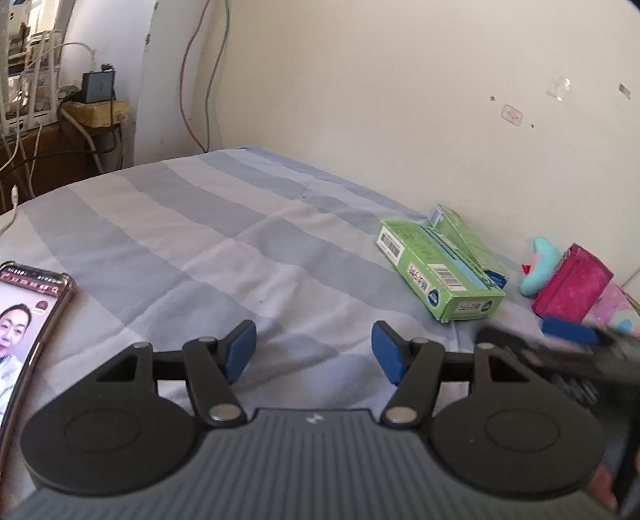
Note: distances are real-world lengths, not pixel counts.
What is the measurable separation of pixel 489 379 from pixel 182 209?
260mm

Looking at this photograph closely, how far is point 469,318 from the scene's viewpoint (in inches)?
8.62

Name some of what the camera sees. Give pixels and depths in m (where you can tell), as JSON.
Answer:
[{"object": "striped bed", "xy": [208, 240], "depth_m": 0.222}, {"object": "phone", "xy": [28, 316]}]

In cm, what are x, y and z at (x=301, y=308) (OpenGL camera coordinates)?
(-0.7, -3.2, -18.8)

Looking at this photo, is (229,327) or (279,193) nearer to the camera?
(229,327)

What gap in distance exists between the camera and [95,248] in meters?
0.175

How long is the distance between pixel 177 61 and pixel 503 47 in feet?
1.762

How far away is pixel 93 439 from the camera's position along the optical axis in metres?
0.042

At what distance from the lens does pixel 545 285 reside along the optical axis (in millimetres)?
261

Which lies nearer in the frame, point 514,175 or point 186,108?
point 514,175

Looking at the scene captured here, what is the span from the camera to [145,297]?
0.157m

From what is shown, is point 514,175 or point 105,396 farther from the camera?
point 514,175

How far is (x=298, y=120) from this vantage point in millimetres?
453

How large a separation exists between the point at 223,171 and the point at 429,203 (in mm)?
304

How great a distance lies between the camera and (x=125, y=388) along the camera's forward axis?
0.061 metres

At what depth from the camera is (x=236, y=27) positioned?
40.6 centimetres

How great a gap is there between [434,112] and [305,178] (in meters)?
0.215

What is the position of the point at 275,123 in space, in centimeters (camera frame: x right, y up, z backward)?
(-6.2, 22.9, -46.8)
